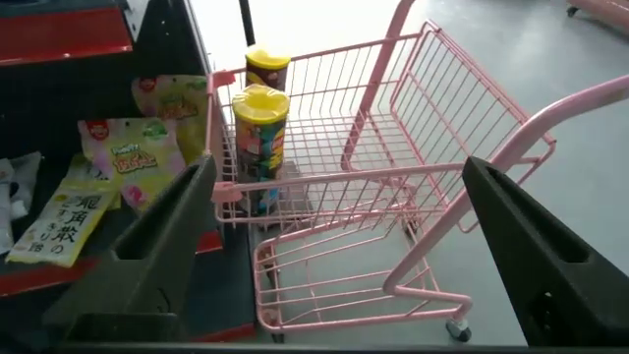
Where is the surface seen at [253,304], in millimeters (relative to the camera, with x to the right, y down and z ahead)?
(-170, 359, 921)

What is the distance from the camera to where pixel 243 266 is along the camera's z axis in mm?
984

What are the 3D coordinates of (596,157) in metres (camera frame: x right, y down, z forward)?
(1.335, -0.101, 1.506)

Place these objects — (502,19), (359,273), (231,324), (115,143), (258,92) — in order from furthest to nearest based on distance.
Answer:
(502,19) > (359,273) > (231,324) > (115,143) > (258,92)

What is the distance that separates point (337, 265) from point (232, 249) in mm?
374

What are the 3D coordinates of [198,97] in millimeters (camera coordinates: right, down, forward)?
(-233, -165, 653)

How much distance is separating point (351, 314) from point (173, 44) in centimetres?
90.4

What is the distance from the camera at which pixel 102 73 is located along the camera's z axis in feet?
2.12

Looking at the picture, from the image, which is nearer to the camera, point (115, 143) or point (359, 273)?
point (115, 143)

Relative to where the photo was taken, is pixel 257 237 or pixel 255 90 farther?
pixel 257 237

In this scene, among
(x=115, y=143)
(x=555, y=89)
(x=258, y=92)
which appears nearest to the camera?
(x=258, y=92)

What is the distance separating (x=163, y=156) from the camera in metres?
0.56

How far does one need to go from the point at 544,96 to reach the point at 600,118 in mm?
292

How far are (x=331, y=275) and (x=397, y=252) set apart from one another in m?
0.26

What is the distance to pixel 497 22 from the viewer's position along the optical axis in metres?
2.46

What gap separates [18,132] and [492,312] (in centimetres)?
141.0

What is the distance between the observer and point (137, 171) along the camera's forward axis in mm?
582

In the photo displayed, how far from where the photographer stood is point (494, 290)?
1.12 metres

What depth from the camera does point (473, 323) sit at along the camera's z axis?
3.450ft

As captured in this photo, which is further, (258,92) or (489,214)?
(258,92)

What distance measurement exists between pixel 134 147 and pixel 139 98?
153mm

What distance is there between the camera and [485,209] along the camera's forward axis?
4.31 inches

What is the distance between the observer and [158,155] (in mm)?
563
